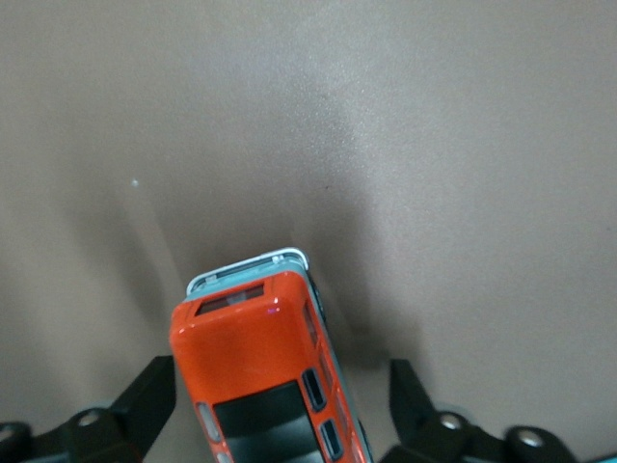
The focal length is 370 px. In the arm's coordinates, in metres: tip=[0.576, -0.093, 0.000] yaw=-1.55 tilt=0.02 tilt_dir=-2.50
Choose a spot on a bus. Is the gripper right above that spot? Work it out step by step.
Bus: at (260, 368)
Where the gripper would land: (286, 368)
Gap right in the picture ≈ -0.004 m
Gap up in the picture ≈ 0.026 m
Picture right, in the arm's axes = (cos(yaw), sin(yaw)) = (cos(-1.55), sin(-1.55)) = (0.021, -1.000)
Picture up, in the arm's axes = (-sin(yaw), cos(yaw)) = (1.000, 0.021)
Move = gap right * picture right + gap up * picture up = -0.004 * (0.021, -1.000) + 0.026 * (1.000, 0.021) = (0.026, 0.005) m
Goal = tip + move = (0.576, -0.093) + (0.026, 0.005) = (0.602, -0.088) m
Distance to move = sqrt(0.026^2 + 0.005^2) = 0.026 m
Lined up (within 0.02 m)? 0.026 >= 0.02, so no
